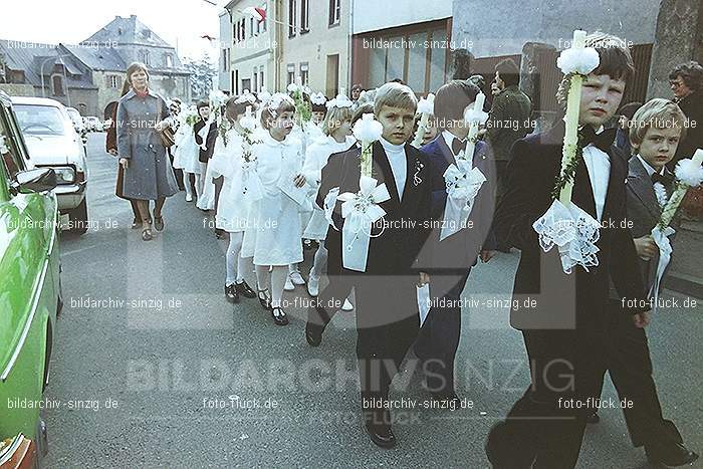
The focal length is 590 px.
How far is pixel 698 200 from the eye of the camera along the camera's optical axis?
3.32 m

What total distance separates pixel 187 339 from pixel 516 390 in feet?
8.23

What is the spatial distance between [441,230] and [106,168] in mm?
15039

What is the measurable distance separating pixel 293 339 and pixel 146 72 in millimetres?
4518

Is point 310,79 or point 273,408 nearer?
point 273,408

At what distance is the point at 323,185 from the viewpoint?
12.0ft

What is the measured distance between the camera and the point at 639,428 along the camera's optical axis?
10.1 ft

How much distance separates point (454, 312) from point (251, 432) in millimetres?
1431

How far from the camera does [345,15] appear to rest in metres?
18.7

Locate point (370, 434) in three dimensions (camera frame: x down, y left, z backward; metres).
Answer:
(1.13, -0.11, -3.34)

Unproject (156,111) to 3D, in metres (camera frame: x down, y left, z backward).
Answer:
(-1.57, 2.50, -7.56)

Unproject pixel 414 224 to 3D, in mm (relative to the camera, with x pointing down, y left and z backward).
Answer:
(-58, -361, -3396)

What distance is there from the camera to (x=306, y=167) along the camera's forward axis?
207 inches

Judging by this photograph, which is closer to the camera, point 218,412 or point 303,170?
point 218,412

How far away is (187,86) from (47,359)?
219 ft

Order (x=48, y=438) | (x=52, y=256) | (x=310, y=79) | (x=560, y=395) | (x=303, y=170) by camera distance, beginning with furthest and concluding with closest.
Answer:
(x=310, y=79) > (x=303, y=170) > (x=52, y=256) > (x=48, y=438) > (x=560, y=395)

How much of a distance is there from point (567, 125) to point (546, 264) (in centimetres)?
58

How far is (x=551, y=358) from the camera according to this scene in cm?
249

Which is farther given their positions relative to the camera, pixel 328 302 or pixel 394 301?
pixel 328 302

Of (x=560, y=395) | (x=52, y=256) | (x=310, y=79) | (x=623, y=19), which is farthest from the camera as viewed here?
(x=310, y=79)

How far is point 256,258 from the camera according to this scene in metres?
5.05

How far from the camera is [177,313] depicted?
5.20 meters

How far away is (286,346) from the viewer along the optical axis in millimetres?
4543
